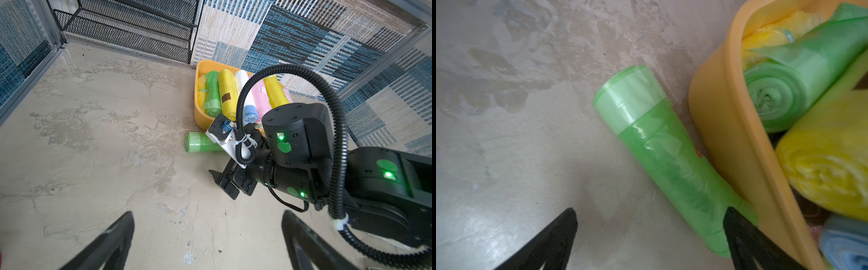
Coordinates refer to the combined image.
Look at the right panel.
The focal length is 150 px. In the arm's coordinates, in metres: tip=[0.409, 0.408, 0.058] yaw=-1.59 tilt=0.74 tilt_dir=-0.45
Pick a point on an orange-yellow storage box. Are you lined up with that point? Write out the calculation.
Orange-yellow storage box: pixel (735, 140)
Going straight down, the gripper lands at: (633, 205)
Error right in the image: about 0.059 m
Error up in the image: about 0.049 m
Image right, in the arm's axes = (cos(yaw), sin(yaw)) = (cos(-1.59), sin(-1.59)) = (-0.019, -1.000)
Image up, in the arm's axes = (-sin(yaw), cos(yaw)) = (1.000, -0.019)
Move = error right * image right + error up * image up = 0.059 * (-0.019, -1.000) + 0.049 * (1.000, -0.019) = (0.048, -0.060) m
Target = tip + move = (0.409, 0.408) + (0.048, -0.060) = (0.457, 0.348) m
Length of the move = sqrt(0.048^2 + (-0.060)^2) = 0.077 m
Lined up (within 0.02 m)? 0.077 >= 0.02, so no
